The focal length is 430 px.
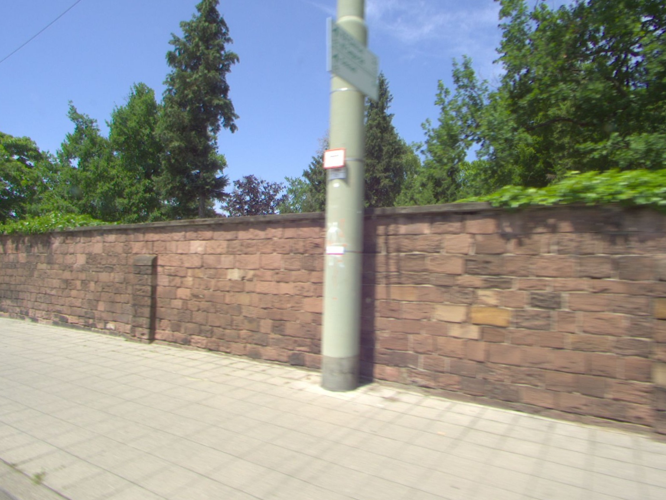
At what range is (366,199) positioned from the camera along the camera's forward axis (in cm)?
470

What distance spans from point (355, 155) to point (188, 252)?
350 cm

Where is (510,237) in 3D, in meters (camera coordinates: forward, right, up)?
(4.14, 1.74, 0.12)

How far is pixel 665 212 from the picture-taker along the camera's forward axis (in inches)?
137

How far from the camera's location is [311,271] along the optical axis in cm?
547

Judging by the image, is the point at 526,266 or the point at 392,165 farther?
the point at 392,165

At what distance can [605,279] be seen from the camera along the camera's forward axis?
3691 millimetres

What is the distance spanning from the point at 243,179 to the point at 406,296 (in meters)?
58.4

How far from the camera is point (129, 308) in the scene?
7632 mm

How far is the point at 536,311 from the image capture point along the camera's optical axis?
13.1ft

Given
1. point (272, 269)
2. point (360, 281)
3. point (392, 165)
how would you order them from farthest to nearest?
point (392, 165) → point (272, 269) → point (360, 281)

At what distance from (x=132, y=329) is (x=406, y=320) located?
16.6 feet

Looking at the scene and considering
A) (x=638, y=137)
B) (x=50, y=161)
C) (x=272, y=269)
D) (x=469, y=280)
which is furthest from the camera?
(x=50, y=161)

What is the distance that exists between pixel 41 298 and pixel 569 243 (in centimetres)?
1030

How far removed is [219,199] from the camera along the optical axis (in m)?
16.1

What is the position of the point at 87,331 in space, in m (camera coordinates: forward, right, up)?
(8.18, -4.69, -1.49)

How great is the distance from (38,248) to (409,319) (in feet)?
29.6

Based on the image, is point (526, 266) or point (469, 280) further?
point (469, 280)

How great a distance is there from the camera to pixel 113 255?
7.97 m

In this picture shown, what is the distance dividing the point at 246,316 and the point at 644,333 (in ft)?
15.1

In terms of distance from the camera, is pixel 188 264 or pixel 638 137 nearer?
pixel 188 264

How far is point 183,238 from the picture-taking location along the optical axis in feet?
22.6

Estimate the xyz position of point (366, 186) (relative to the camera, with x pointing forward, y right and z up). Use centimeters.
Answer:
(474, 37, 67)
